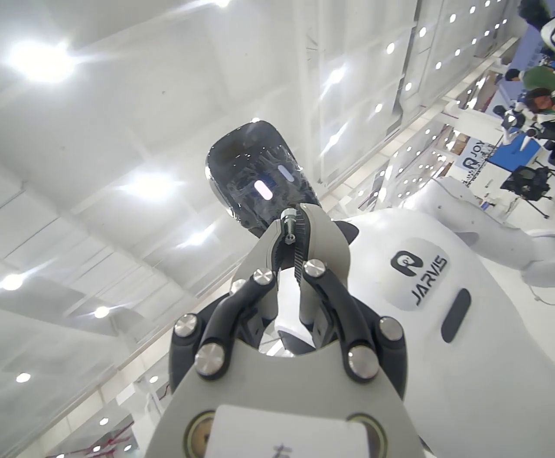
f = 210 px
Prompt: Tell me if the point at (x=106, y=225) is farther away than the point at (x=341, y=65).
A: No
B: Yes
Response: A: No

Prompt: The point at (x=106, y=19) or the point at (x=282, y=149), which one's closer?
A: the point at (x=282, y=149)
B: the point at (x=106, y=19)
Response: A: the point at (x=282, y=149)

Prompt: Which is closer to the camera if you compare the point at (x=286, y=123) and the point at (x=239, y=131)?
A: the point at (x=286, y=123)
B: the point at (x=239, y=131)
Response: B: the point at (x=239, y=131)

